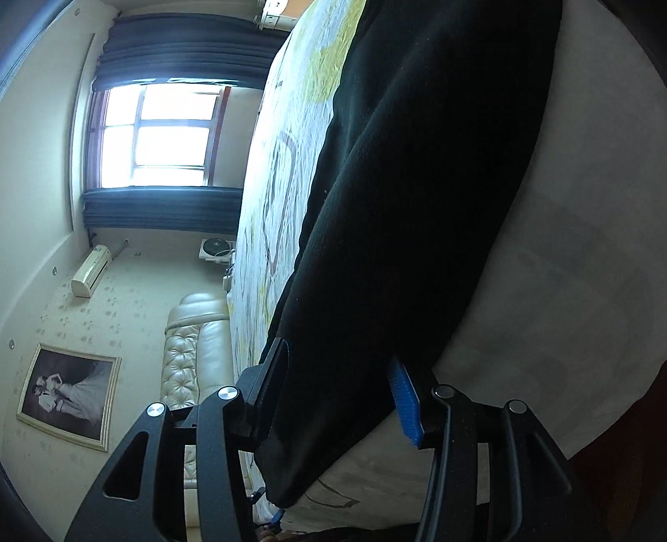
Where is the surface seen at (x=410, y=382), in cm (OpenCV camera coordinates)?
(2.6, 3.7, 8.3)

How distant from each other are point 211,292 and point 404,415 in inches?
90.37

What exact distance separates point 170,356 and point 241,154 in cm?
244.6

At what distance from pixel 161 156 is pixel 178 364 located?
2.639 m

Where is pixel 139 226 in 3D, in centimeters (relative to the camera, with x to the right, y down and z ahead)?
(-256.0, -67.3, 251.6)

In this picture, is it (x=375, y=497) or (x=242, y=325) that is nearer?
(x=375, y=497)

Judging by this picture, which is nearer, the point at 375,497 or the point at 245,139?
the point at 375,497

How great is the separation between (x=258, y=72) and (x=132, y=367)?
3.225 meters

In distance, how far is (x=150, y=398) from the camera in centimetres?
130.7

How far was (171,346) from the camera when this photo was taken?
5.052 feet

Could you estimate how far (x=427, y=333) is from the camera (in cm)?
10.6

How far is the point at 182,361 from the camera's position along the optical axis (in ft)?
4.739

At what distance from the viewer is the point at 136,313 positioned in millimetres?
1887

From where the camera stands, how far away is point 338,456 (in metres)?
0.164

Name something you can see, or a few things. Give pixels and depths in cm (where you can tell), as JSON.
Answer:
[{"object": "pants", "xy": [417, 187]}, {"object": "cream sofa", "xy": [191, 342], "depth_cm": 157.6}]

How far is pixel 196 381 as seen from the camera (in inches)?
52.20

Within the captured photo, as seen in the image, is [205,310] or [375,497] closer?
[375,497]

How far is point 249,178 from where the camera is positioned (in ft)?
3.567
